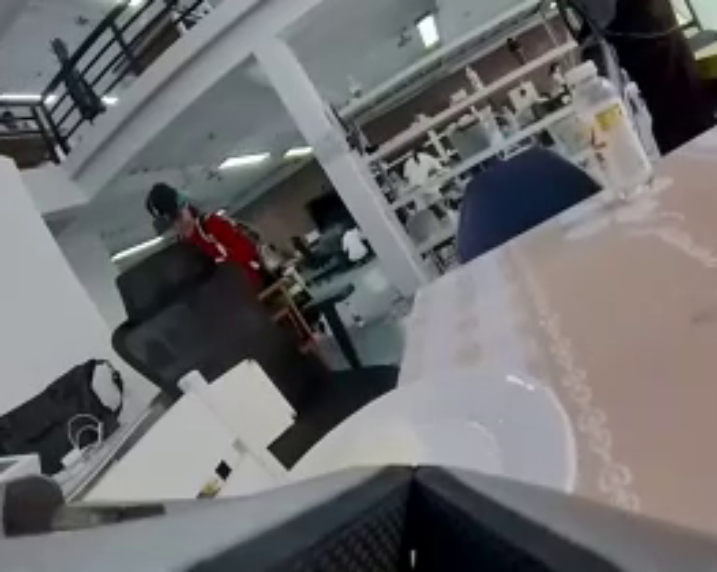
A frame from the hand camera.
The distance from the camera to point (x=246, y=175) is 5.0 meters.
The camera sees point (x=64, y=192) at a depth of 3.4 meters.
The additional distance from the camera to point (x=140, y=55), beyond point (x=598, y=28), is 1.8 meters.
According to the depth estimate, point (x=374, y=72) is 4.1 meters from the camera.
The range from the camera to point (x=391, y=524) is 0.1 meters.
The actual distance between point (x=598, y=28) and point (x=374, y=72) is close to 3.0 meters.
